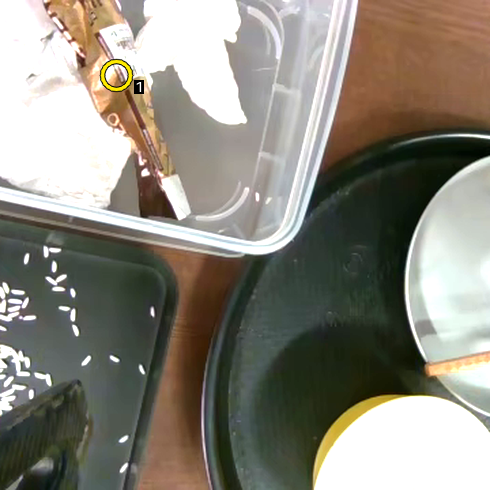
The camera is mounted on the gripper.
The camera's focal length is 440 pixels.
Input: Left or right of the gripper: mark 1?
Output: Should be left.
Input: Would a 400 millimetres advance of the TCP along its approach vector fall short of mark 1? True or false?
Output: False
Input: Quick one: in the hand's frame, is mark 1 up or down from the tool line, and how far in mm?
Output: Nudge it 50 millimetres up.
